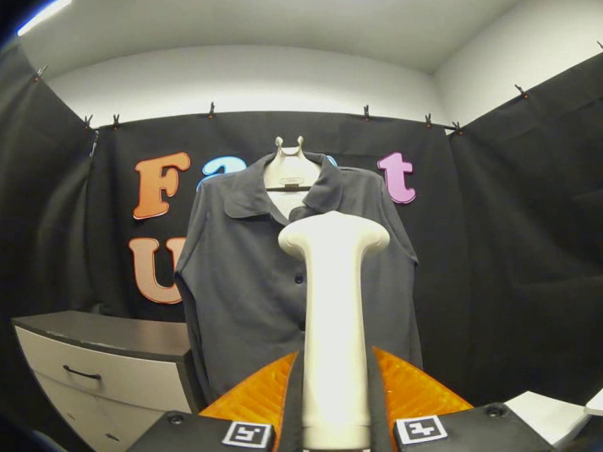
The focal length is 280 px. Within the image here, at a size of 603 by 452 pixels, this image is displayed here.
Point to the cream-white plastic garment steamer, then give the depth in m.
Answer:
(335, 318), 0.127 m

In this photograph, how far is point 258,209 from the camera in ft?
1.722

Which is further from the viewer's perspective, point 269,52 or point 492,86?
point 269,52

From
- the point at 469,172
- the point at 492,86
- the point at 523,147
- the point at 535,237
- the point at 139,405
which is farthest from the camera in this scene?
the point at 492,86

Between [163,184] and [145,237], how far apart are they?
28.5 centimetres

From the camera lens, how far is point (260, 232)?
52.0cm

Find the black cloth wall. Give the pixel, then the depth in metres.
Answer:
(546, 259), 0.860 metres

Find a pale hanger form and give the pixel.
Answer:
(290,171)

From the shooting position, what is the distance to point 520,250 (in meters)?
1.011

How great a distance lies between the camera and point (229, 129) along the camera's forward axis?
4.337ft

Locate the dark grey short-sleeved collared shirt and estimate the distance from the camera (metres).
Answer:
[242,285], 0.484 metres

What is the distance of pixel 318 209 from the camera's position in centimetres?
54.3

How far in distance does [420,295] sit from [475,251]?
0.434 meters

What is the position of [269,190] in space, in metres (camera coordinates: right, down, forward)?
(-0.068, -0.086, 0.577)

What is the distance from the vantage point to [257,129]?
4.425ft

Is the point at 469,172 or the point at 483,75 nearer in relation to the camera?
the point at 469,172

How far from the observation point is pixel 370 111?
1.580 metres

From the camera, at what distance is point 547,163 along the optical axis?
877mm

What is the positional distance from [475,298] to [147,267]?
1619mm

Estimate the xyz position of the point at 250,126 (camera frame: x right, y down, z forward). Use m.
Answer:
(-0.276, -0.596, 1.350)

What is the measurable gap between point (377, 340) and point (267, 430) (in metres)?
0.469
